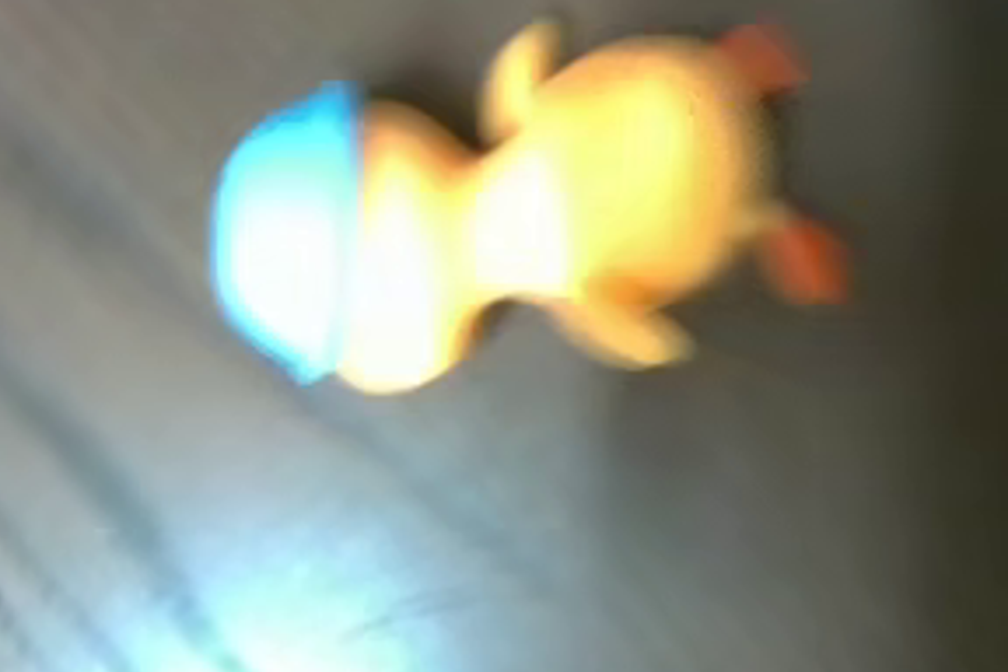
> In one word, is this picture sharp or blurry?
Blurry
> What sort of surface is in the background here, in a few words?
A grey surface with darker streaks
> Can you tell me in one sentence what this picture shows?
A yellow, duck-like toy figure with a blue cap-like top and reddish-orange feet lies on a grey surface with a bright glare near the bottom.
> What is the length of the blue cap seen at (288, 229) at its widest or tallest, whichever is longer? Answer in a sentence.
Physically, the blue cap seen at (288, 229) is about 4.8 centimeters in length.
